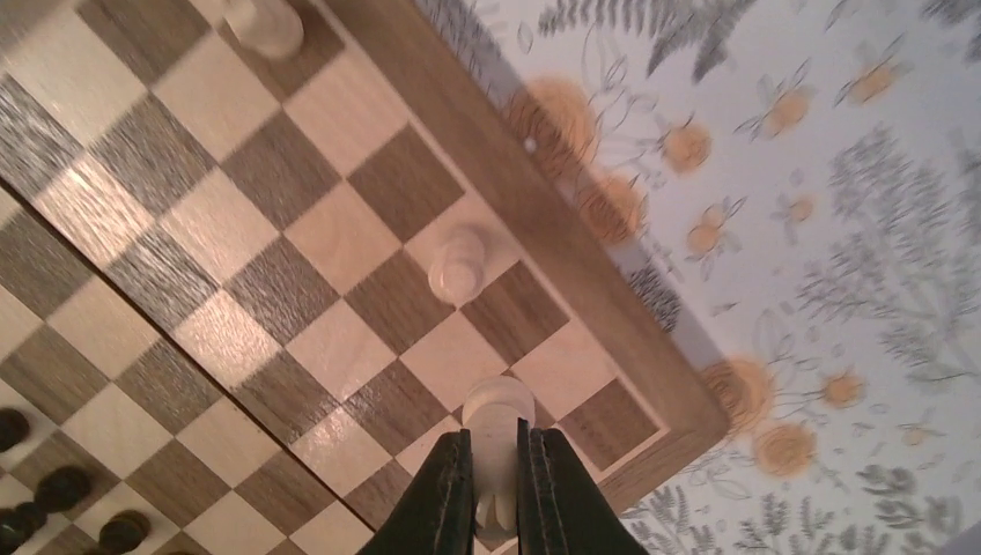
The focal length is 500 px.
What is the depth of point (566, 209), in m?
0.178
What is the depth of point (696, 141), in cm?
19.9
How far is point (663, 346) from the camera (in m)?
0.193
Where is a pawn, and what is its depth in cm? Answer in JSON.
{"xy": [66, 485], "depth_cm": 18.9}
